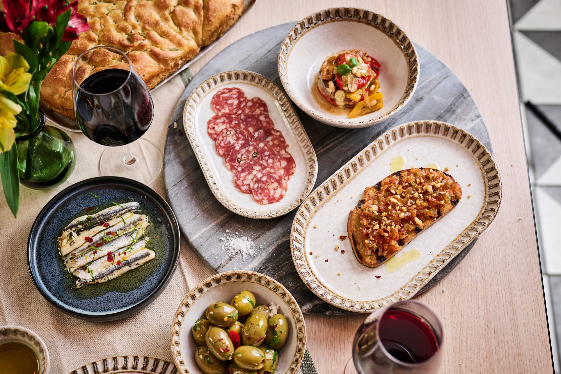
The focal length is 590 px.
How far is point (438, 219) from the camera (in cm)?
78.7
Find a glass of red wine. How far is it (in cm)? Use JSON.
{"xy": [115, 112], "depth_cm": 67.9}
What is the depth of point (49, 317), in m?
0.759
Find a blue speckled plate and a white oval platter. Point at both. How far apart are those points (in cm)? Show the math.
Blue speckled plate: at (120, 286), depth: about 75.2 cm
White oval platter: at (430, 243), depth: about 78.3 cm
Difference in the image plane: about 40.3 cm
Depth difference = 78.3 - 75.2 = 3.1 cm
Distance = sqrt(difference in the image plane^2 + depth difference^2) = sqrt(40.3^2 + 3.1^2) = 40.4 cm
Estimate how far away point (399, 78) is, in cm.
85.0
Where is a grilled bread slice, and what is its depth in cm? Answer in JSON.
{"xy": [399, 212], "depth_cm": 76.8}
